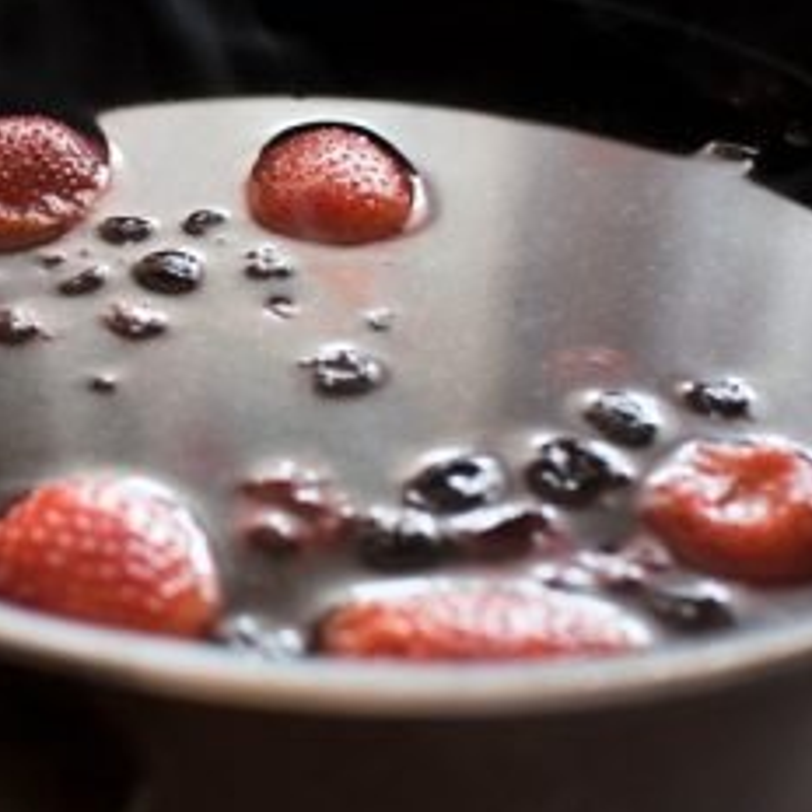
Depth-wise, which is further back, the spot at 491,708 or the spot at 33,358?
the spot at 33,358

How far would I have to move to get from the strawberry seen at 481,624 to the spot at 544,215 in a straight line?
4.2 inches

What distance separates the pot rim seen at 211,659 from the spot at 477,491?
3.5 inches

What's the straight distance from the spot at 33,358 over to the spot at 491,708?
4.7 inches

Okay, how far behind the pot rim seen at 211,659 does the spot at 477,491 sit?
3.2 inches

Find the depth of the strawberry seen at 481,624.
15.1 inches

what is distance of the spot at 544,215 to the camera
18.7 inches

